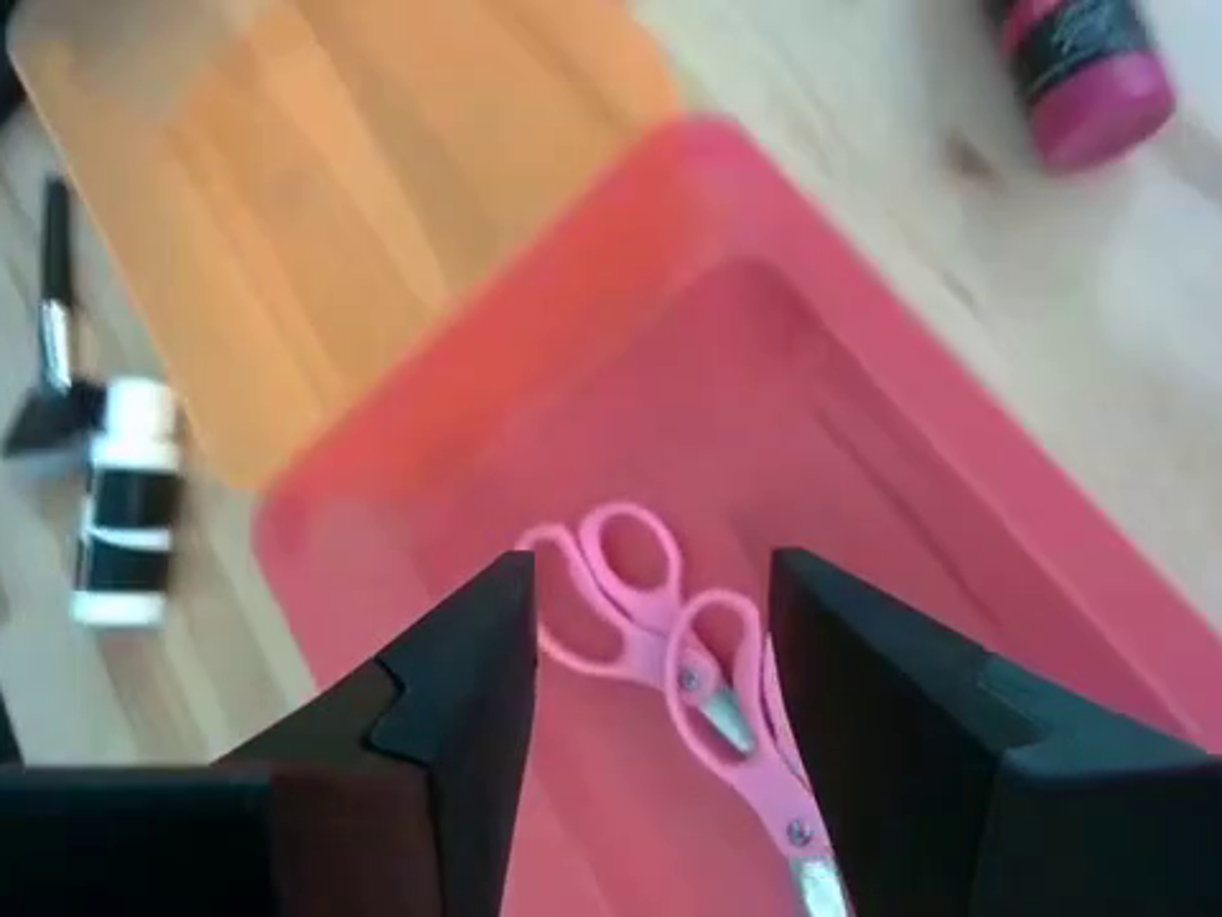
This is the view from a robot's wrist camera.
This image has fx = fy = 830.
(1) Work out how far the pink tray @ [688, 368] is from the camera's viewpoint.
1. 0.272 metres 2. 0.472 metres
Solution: 1. 0.272 metres
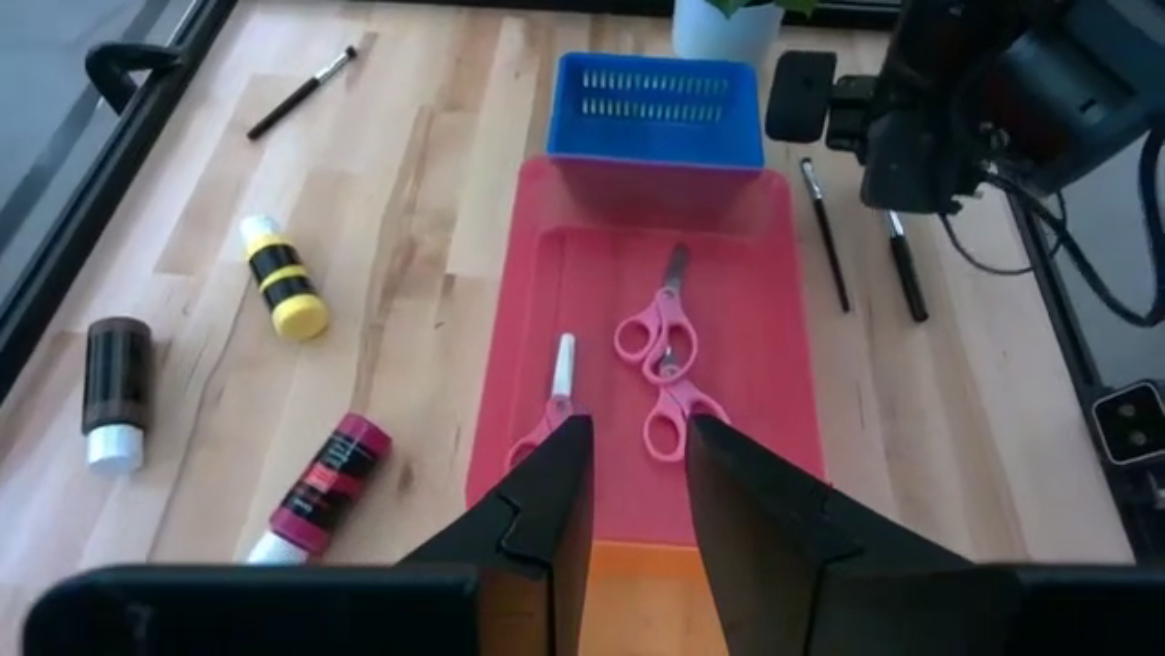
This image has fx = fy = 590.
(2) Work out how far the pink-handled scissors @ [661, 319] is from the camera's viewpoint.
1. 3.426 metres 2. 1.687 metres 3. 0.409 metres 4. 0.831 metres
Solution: 3. 0.409 metres
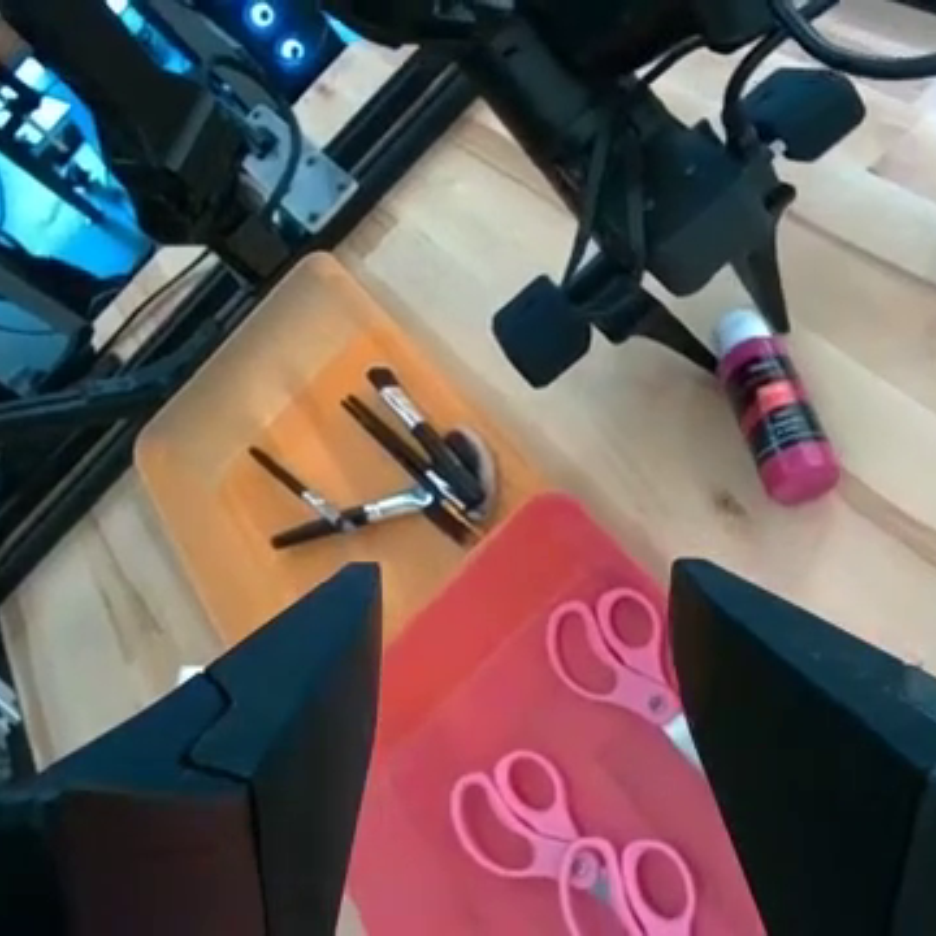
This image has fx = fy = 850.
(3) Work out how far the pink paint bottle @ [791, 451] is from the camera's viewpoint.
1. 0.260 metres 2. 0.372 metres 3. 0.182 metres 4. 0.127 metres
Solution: 2. 0.372 metres
